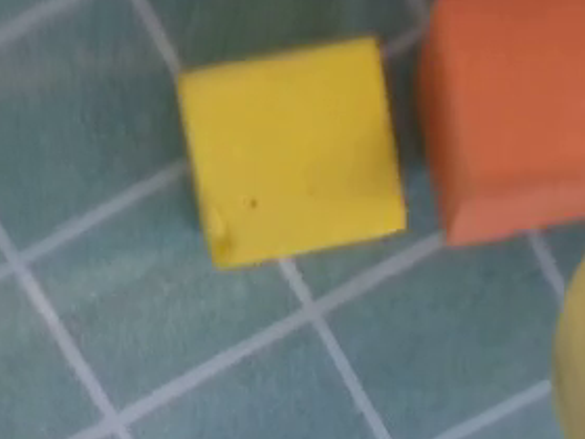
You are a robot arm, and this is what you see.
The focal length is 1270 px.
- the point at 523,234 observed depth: 27.1cm
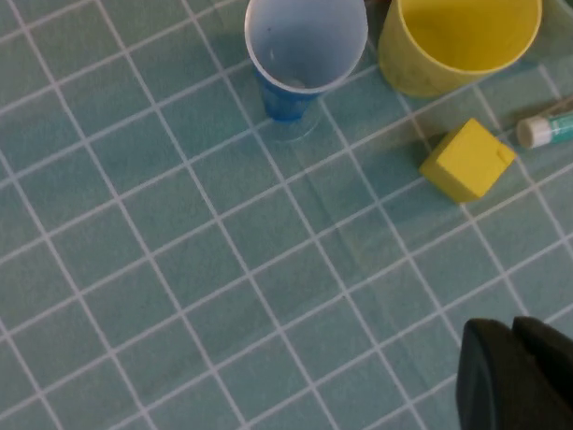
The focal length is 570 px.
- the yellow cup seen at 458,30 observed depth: 36.3cm
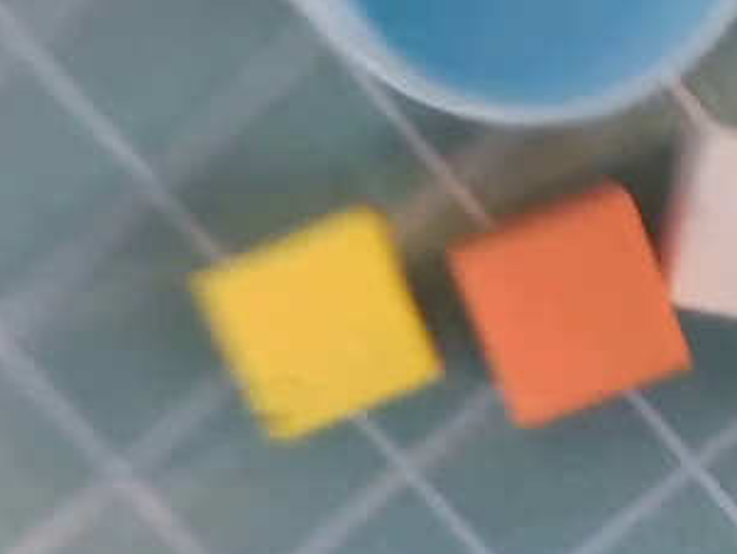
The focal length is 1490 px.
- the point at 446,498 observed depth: 32.5cm
